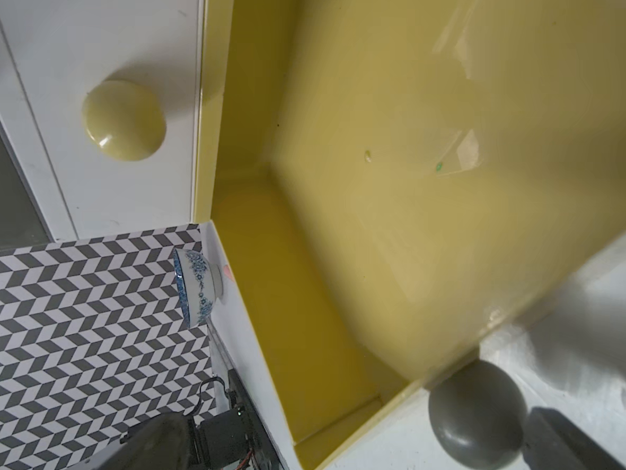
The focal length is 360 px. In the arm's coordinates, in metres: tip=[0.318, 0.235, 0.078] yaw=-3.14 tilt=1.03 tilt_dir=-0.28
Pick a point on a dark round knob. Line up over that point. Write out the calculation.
Dark round knob: pixel (476, 403)
Spot straight below the gripper: (478, 349)
Offset right in the image: about 0.018 m
Offset up in the image: about 0.003 m
Image right, in the arm's axes = (cos(yaw), sin(yaw)) = (cos(-3.14), sin(-3.14)) = (-1.000, -0.002)
Image up, in the arm's axes = (-sin(yaw), cos(yaw)) = (0.002, -1.000)
Move = offset right * image right + offset up * image up = 0.018 * (-1.000, -0.002) + 0.003 * (0.002, -1.000) = (-0.018, -0.003) m
Target = tip + move = (0.318, 0.235) + (-0.018, -0.003) = (0.300, 0.232) m
Length of the move = sqrt((-0.018)^2 + (-0.003)^2) = 0.018 m
Already lined up (within 0.02 m)? 0.018 < 0.02, so yes
